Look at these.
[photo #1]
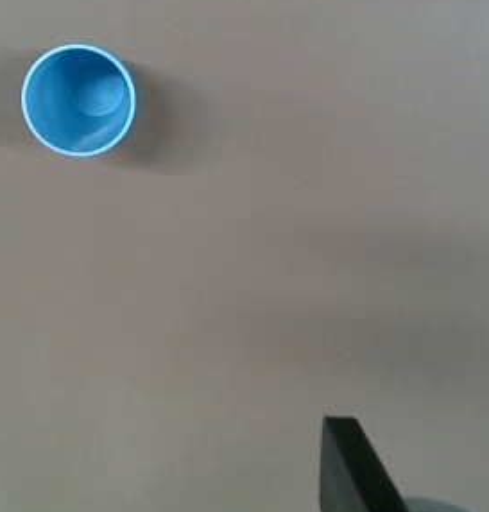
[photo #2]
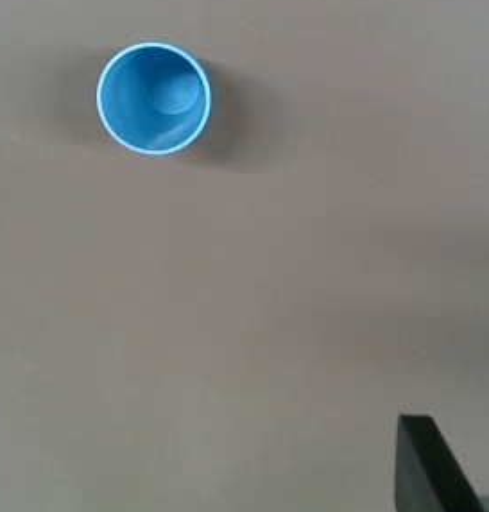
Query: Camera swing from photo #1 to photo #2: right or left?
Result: Left.
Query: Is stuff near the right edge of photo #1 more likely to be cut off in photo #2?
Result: Yes.
